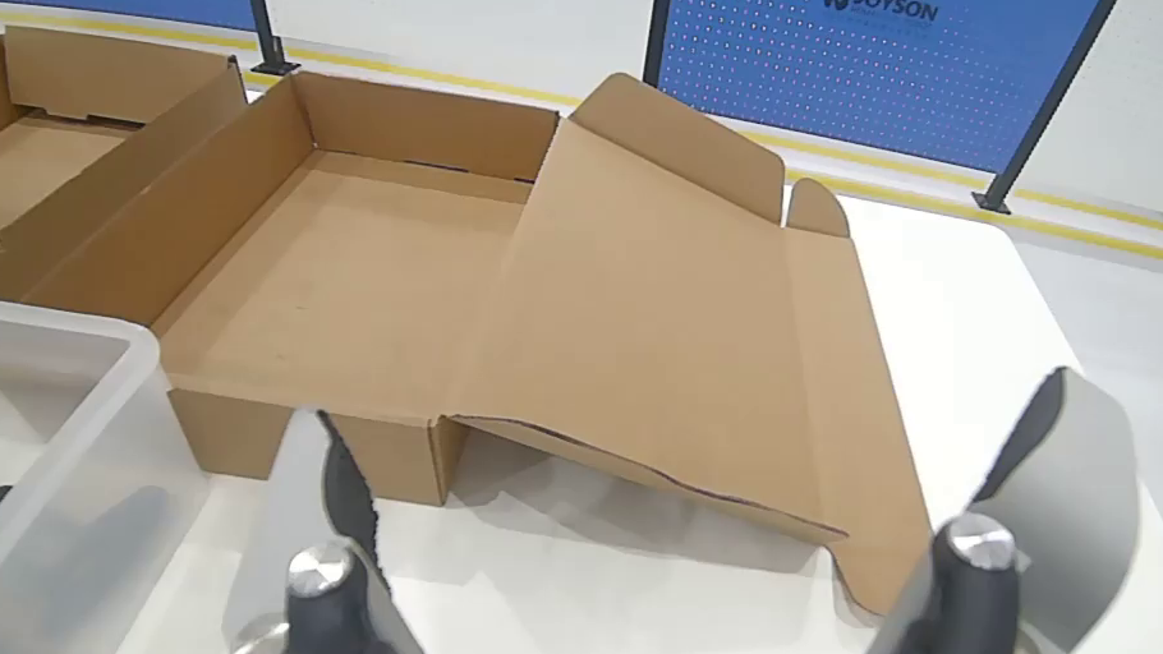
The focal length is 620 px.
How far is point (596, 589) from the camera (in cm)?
29.2
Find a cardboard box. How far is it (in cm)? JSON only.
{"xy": [358, 250], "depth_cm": 42.8}
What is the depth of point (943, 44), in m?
2.09
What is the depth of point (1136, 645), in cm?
31.4
